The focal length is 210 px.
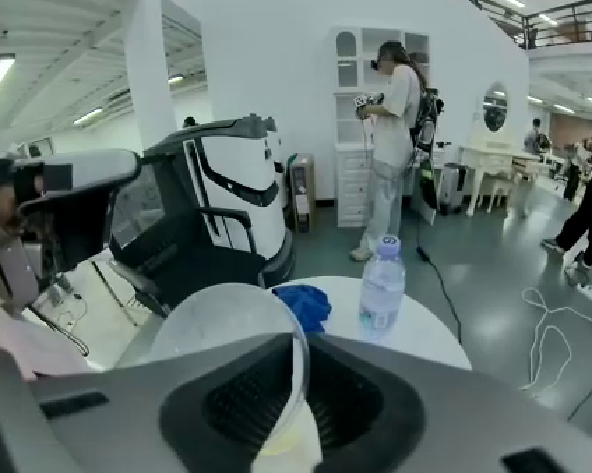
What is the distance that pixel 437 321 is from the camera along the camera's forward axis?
0.36 m

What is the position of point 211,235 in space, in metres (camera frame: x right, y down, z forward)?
(-0.497, -0.006, 1.187)

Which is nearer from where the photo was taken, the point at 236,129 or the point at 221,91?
the point at 236,129

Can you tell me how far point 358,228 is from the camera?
6.493 ft

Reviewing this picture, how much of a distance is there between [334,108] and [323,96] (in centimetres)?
21.1

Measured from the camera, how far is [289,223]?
2.03 meters

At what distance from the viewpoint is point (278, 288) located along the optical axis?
482 mm

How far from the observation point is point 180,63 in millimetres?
2691

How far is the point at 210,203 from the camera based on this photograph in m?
1.09

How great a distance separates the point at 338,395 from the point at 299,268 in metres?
1.50

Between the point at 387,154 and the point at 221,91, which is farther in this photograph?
the point at 221,91

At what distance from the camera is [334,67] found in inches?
62.13

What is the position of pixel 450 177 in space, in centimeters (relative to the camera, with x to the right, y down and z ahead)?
(158.2, -59.2, 181.9)

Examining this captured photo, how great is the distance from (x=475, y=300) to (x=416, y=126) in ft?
3.95

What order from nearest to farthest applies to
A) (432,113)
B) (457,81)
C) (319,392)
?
1. (319,392)
2. (432,113)
3. (457,81)

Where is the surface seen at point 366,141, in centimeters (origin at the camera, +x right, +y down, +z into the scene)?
(71.2, -95.6, 194.0)

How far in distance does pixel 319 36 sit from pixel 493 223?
263.8 centimetres

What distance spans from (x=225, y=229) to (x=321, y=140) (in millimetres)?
1506

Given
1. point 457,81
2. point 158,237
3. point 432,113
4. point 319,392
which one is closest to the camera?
point 319,392

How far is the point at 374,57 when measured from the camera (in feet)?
4.98

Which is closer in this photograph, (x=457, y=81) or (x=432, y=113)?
(x=432, y=113)

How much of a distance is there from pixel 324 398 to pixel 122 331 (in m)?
2.02

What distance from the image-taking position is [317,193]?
2.40 meters
